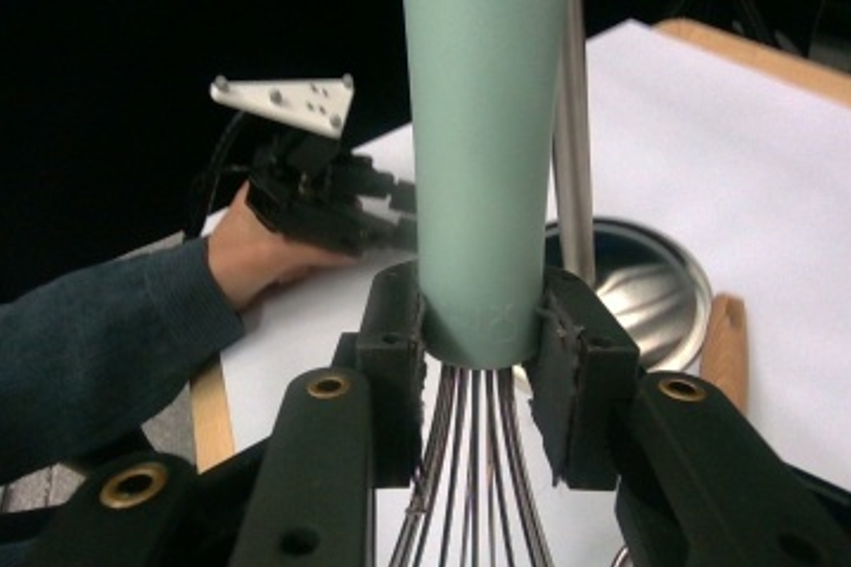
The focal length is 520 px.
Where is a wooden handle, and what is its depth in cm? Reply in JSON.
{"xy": [726, 340], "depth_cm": 26.6}
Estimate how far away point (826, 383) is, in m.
0.26
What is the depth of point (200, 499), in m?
0.06
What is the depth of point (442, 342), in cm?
9.5
